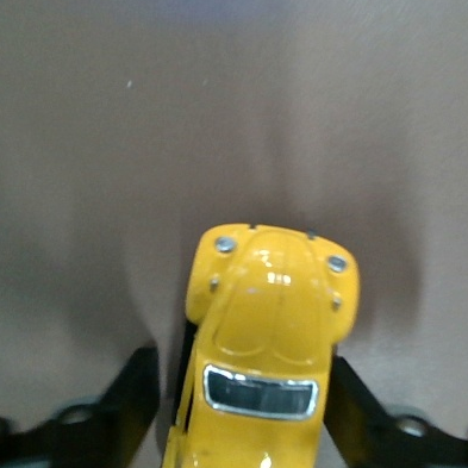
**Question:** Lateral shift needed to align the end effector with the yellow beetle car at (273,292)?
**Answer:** That's 1.0 centimetres to the right.

